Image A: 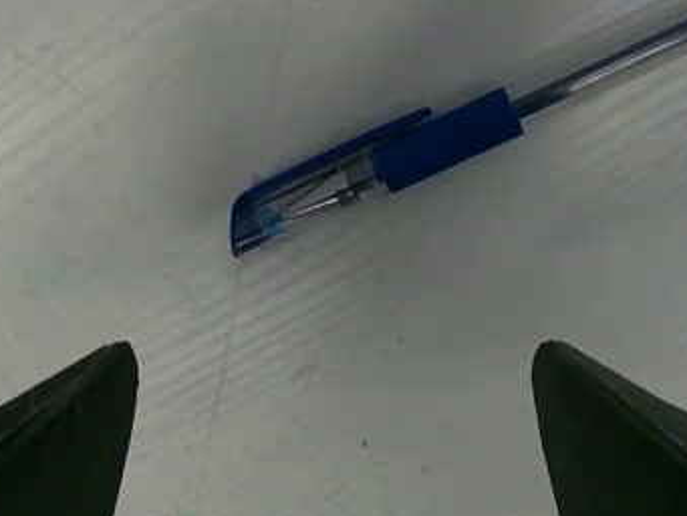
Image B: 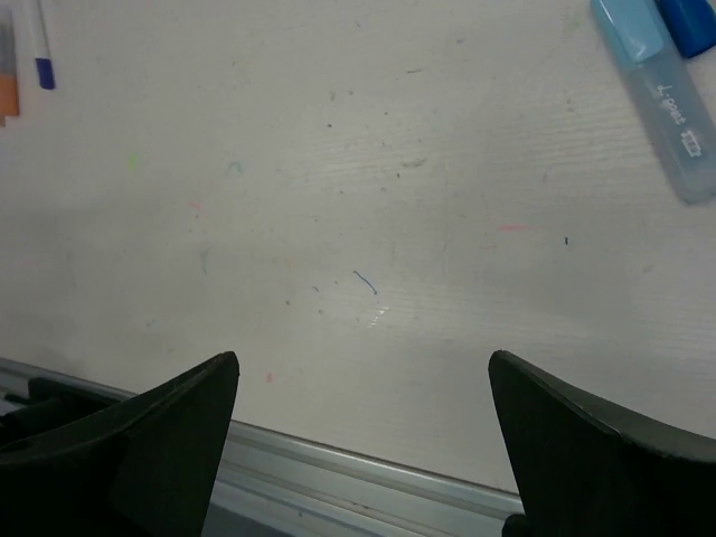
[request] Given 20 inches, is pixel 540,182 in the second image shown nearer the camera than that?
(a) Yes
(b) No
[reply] a
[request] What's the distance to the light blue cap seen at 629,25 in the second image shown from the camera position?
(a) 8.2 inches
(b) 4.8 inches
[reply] a
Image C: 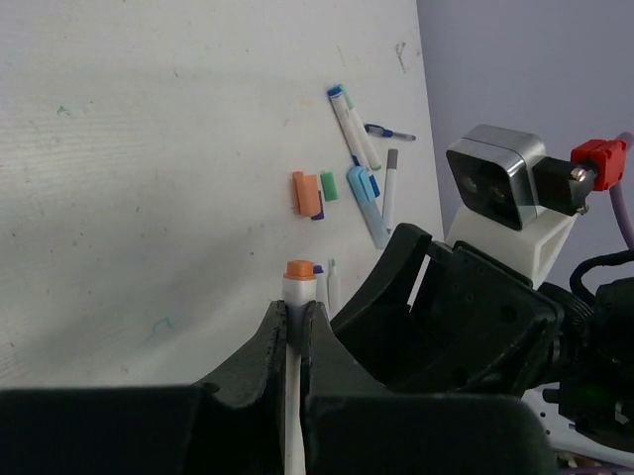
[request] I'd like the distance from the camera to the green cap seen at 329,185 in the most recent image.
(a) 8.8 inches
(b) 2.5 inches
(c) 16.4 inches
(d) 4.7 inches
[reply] c
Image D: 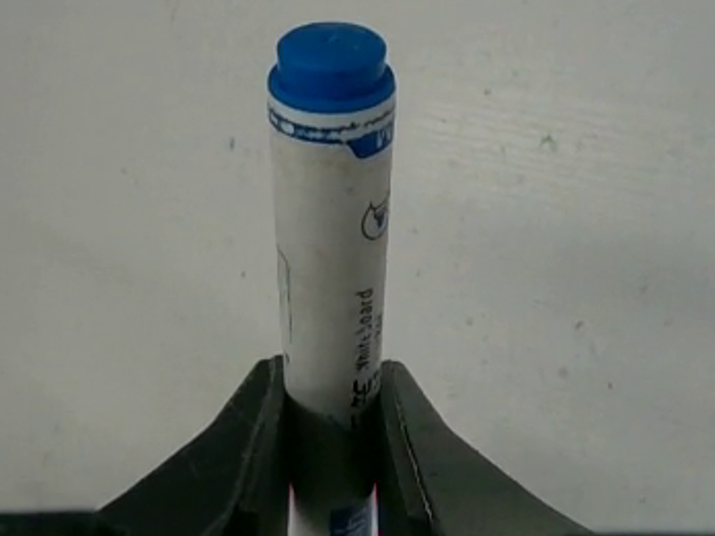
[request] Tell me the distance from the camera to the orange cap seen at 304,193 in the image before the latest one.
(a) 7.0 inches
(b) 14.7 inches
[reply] b
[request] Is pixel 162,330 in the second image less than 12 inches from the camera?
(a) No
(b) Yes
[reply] a
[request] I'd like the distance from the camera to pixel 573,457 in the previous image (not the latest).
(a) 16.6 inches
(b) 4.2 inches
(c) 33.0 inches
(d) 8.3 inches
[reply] a
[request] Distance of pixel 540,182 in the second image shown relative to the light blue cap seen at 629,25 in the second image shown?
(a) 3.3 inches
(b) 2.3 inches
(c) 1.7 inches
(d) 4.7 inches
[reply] a
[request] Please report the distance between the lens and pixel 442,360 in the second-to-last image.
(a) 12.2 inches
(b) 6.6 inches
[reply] b
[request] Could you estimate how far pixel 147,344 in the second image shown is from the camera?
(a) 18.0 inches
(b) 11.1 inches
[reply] a
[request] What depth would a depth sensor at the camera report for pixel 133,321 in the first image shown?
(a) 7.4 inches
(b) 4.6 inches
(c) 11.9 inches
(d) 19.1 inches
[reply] a
